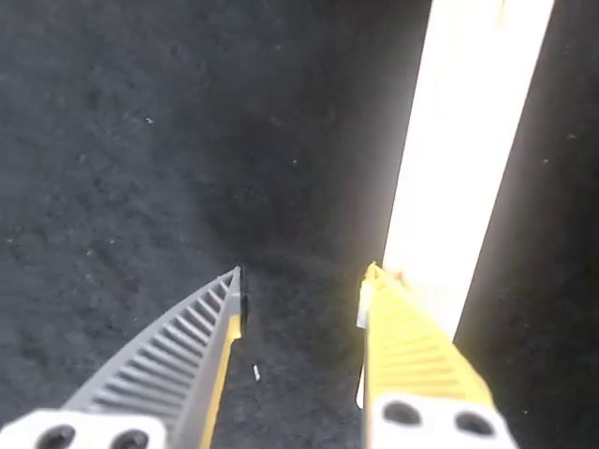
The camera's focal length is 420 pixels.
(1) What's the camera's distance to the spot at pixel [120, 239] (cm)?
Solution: 13.6
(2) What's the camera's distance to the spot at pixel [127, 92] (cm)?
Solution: 12.6
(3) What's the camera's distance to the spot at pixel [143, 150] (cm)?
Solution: 13.0
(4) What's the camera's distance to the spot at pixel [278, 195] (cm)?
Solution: 13.0
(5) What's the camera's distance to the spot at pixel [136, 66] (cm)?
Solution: 12.4
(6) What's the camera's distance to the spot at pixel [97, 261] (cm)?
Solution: 13.8
